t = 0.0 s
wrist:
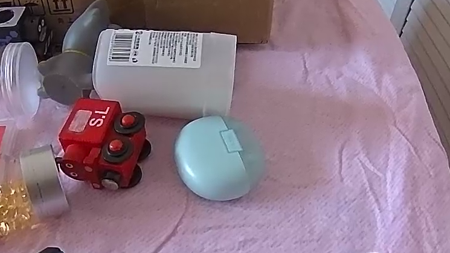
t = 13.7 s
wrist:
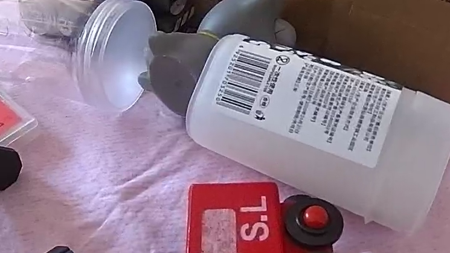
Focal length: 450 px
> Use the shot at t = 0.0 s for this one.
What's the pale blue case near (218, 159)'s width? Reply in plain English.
Around 0.051 metres across.
